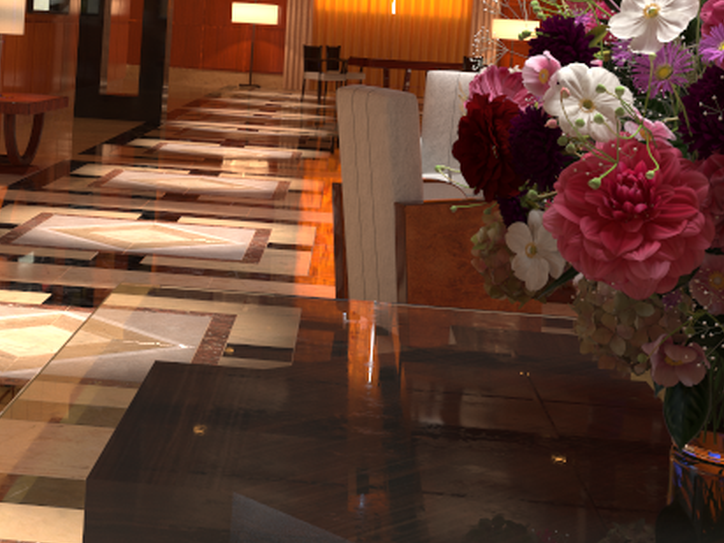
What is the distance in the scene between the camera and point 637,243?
1.46 meters

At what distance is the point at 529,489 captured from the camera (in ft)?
5.15

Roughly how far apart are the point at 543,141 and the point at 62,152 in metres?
11.6

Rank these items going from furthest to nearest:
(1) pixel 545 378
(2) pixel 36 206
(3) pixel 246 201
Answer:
(3) pixel 246 201 > (2) pixel 36 206 > (1) pixel 545 378

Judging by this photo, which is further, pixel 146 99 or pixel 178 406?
pixel 146 99

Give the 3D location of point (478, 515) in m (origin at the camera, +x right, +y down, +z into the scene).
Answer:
(0.10, 0.22, 1.47)

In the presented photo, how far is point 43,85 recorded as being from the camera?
52.6ft

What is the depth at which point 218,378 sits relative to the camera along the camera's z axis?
192 centimetres

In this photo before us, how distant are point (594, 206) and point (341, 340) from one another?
30.4 inches

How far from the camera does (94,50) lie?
667 inches

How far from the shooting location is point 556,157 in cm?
159

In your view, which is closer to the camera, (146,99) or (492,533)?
(492,533)

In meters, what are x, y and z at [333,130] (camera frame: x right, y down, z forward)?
(-0.33, -1.60, 17.77)

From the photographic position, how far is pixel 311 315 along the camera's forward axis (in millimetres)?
2373

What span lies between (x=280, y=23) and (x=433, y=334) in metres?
26.5

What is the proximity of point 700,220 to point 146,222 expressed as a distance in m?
7.58

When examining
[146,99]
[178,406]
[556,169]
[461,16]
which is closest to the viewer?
[556,169]

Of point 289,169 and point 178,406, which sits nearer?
point 178,406

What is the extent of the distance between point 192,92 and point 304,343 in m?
22.9

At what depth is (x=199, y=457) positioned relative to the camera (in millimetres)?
1575

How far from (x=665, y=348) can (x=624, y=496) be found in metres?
0.15

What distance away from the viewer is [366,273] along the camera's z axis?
235 inches

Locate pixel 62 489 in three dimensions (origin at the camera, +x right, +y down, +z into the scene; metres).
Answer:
(-0.27, 0.20, 1.44)
